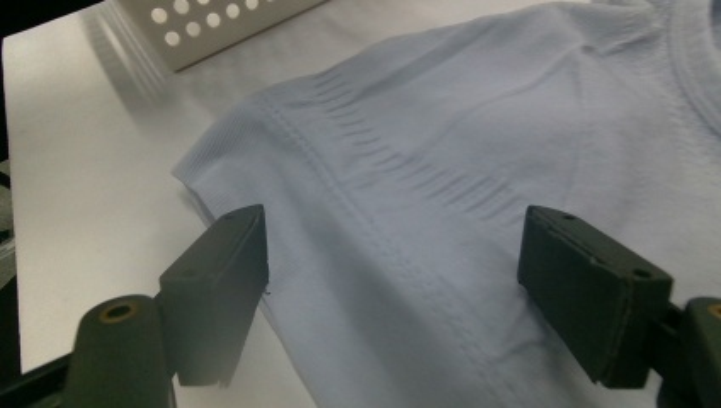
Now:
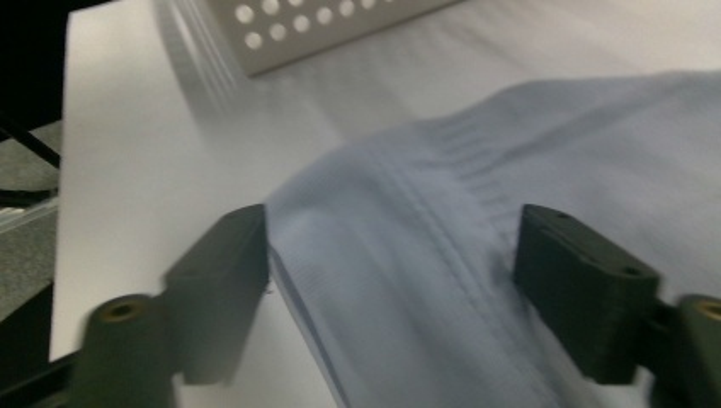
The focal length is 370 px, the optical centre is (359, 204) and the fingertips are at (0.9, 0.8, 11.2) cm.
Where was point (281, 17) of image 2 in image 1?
[193, 16]
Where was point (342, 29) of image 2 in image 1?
[251, 21]
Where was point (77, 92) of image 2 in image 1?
[17, 104]
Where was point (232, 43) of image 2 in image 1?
[153, 42]
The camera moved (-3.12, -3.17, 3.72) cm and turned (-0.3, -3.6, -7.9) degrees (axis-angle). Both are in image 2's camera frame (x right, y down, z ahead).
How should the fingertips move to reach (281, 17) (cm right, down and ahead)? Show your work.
In image 1: (193, 16)
Lens distortion: small
Without the rotation = (193, 16) rotated by (0.3, 3.6, 7.9) degrees = (246, -1)
Parallax in x = 246 - 281 = -35 px
Pixels from centre = 246 - 359 = -113 px
Depth = (focal length · move right - pixels from centre · move ahead) / parallax = (370 · (-3.12) - (-113) · 3.72) / (-35) = (-1154.4 - (-420.36)) / (-35) = -734.04 / (-35) = 21.0 cm
Right of the camera = (x - centre x) · depth / focal length = (281 - 359) · 21.0 / 370 = -4.4 cm
Down from the camera = (y - centre y) · depth / focal length = (17 - 204) · 21.0 / 370 = -10.6 cm
From the fingertips = (right, down, depth) - fingertips = (-4.4, -10.6, 21.0) - (0.9, 0.8, 11.2) = (-5.3, -11.4, 9.8) cm
Between the fingers? no
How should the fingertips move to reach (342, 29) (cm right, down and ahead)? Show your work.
In image 1: (251, 21)
Lens distortion: small
Without the rotation = (251, 21) rotated by (0.3, 3.6, 7.9) degrees = (301, 10)
Parallax in x = 301 - 342 = -41 px
Pixels from centre = 301 - 359 = -58 px
Depth = (focal length · move right - pixels from centre · move ahead) / parallax = (370 · (-3.12) - (-58) · 3.72) / (-41) = (-1154.4 - (-215.76)) / (-41) = -938.64 / (-41) = 22.9 cm
Right of the camera = (x - centre x) · depth / focal length = (342 - 359) · 22.9 / 370 = -1.1 cm
Down from the camera = (y - centre y) · depth / focal length = (29 - 204) · 22.9 / 370 = -10.8 cm
From the fingertips = (right, down, depth) - fingertips = (-1.1, -10.8, 22.9) - (0.9, 0.8, 11.2) = (-2.0, -11.6, 11.7) cm
Between the fingers? no
